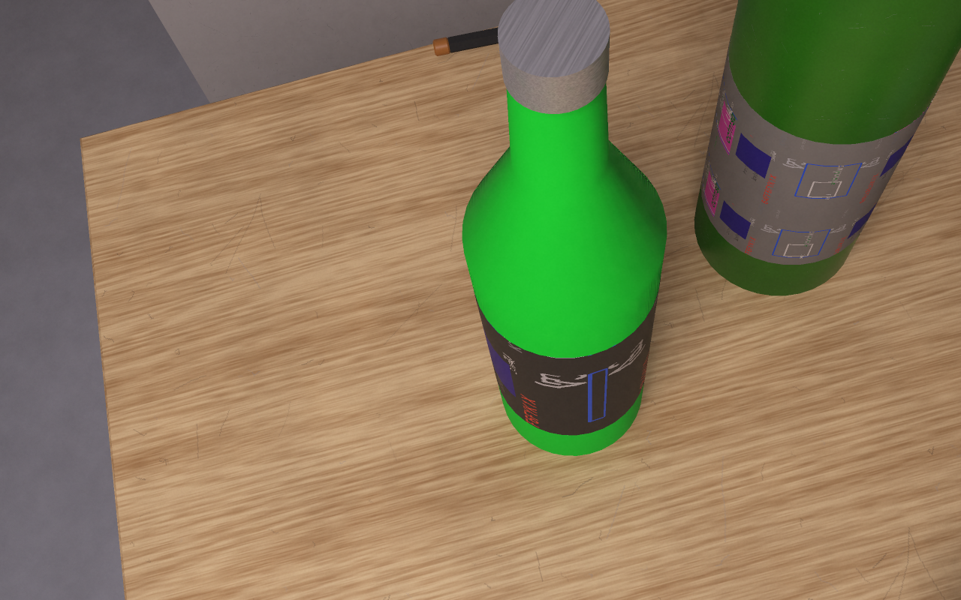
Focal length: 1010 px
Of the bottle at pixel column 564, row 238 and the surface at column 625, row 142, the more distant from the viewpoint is the surface at column 625, row 142.
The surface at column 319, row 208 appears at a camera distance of 0.604 m.
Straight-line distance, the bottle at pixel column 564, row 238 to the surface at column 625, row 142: 0.285 m.
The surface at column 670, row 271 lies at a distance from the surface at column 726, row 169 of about 0.099 m.
